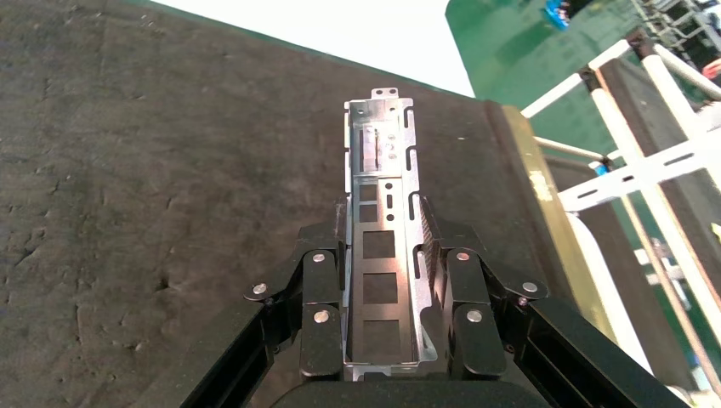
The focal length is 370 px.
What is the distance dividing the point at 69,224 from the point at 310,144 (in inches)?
4.80

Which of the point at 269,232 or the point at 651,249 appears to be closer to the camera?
the point at 269,232

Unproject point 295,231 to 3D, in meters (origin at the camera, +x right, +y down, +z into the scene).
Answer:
(-0.034, 0.012, 0.191)

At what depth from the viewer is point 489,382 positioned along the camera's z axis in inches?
2.76

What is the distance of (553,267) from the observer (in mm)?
308

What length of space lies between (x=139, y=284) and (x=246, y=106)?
0.11 metres

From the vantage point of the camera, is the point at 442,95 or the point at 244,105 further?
the point at 442,95

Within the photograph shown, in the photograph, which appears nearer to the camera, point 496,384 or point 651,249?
point 496,384

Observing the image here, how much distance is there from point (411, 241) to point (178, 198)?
10.6 centimetres

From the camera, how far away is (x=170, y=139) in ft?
0.57

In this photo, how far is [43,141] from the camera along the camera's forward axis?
0.15m

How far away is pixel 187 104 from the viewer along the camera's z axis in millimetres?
186

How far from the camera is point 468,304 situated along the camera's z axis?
97mm

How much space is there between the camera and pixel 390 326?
0.14 m

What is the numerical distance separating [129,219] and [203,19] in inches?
5.10

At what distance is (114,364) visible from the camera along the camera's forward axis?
5.16 inches

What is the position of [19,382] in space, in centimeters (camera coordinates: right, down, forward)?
(-11.0, 5.6, 11.8)

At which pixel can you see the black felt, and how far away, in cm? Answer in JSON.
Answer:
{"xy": [170, 169], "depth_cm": 16.9}
